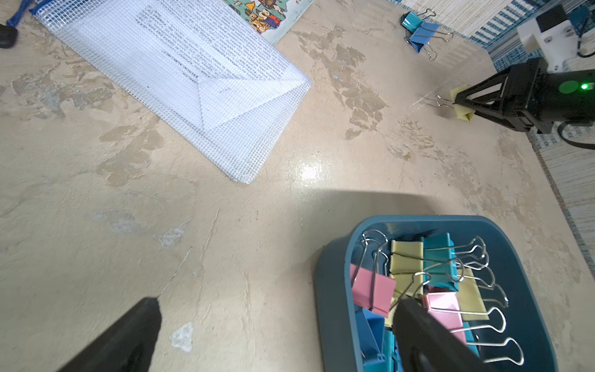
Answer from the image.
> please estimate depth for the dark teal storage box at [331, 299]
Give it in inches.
8.1 in
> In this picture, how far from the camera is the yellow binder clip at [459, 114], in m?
0.433 m
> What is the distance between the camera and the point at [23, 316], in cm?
14.5 cm
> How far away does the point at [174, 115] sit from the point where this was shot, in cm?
22.1 cm
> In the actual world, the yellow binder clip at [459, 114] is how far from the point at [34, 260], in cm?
55.1 cm
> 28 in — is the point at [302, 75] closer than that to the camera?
yes
